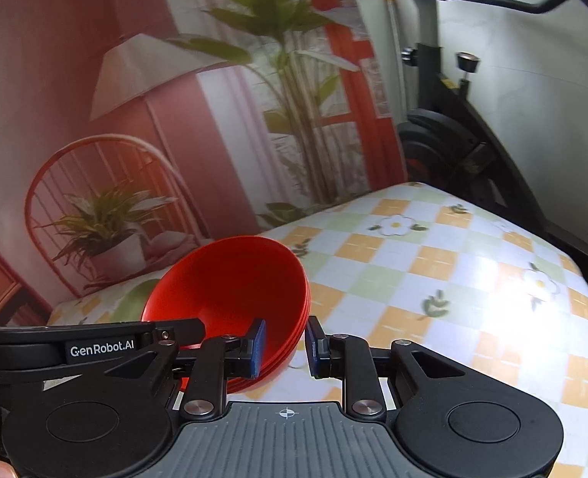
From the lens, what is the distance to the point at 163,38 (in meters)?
0.411

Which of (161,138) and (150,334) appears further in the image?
(161,138)

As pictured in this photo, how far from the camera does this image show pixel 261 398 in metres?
0.265

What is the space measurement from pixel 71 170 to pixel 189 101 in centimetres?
29.0

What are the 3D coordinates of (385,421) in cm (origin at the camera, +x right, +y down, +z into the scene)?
(2.1, 4.0, 5.2)

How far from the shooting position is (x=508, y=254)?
0.313 m

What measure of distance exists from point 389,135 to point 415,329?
0.527m

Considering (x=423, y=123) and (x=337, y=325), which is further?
(x=423, y=123)

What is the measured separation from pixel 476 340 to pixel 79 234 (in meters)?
0.753

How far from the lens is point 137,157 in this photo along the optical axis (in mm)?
508

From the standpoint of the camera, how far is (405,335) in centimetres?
27.7

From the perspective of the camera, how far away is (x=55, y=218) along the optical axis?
19.02 inches

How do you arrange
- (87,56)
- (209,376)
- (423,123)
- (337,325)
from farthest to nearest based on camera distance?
(423,123) → (87,56) → (337,325) → (209,376)

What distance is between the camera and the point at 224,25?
0.444 meters

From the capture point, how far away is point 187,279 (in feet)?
0.639

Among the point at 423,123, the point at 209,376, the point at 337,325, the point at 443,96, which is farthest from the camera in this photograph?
the point at 423,123

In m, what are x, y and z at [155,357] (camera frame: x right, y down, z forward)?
(-0.045, 0.038, 0.080)

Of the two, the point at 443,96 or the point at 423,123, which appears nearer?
the point at 443,96

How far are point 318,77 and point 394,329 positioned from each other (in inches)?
20.65

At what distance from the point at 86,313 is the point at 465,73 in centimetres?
100.4

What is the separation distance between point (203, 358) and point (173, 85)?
55.7cm

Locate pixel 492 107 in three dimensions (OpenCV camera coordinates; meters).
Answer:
(0.637, -0.429, 0.685)

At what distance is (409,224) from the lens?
42.5 cm
